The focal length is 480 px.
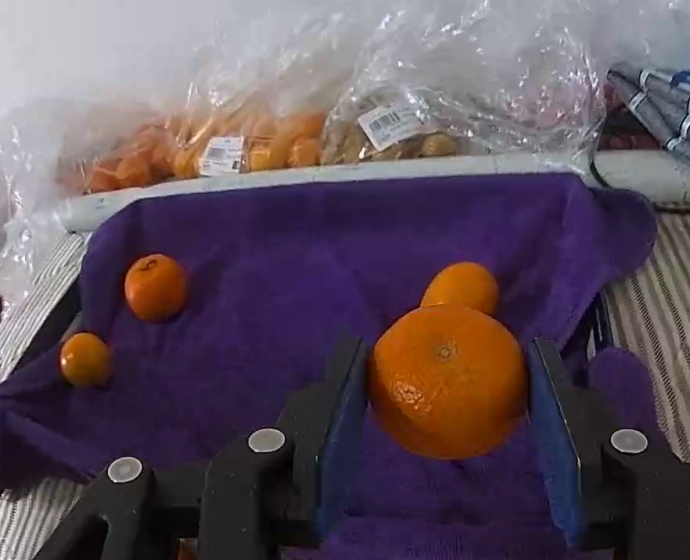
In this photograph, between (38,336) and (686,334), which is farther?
(38,336)

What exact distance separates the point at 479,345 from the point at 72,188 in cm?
44.5

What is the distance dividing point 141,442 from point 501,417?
0.202 m

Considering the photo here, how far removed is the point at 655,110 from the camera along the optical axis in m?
0.249

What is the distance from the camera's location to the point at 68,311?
296 millimetres

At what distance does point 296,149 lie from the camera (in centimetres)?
37.9

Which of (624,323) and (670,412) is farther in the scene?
(624,323)

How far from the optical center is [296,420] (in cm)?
8.9

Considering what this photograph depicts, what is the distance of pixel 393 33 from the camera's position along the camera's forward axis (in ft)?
1.126

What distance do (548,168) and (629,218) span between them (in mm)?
58

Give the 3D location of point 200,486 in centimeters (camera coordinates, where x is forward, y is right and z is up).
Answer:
(7.7, -2.7, -3.6)

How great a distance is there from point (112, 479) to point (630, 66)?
1.084ft

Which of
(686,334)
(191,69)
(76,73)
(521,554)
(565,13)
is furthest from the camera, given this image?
(76,73)

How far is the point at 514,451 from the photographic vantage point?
0.567 feet

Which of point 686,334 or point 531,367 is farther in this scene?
point 686,334

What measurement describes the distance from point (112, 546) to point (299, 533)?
0.030 m

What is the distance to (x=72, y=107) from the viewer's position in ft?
1.327

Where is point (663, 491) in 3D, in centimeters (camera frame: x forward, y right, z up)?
(5.7, 4.6, -3.5)

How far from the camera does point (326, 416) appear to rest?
0.089 meters

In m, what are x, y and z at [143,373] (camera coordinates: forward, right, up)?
(0.267, -0.122, -0.057)

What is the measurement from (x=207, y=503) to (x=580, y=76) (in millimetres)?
287

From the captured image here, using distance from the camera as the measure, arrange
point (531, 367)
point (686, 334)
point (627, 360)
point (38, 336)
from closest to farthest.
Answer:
point (531, 367) → point (627, 360) → point (686, 334) → point (38, 336)

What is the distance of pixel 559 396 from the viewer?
0.279 feet
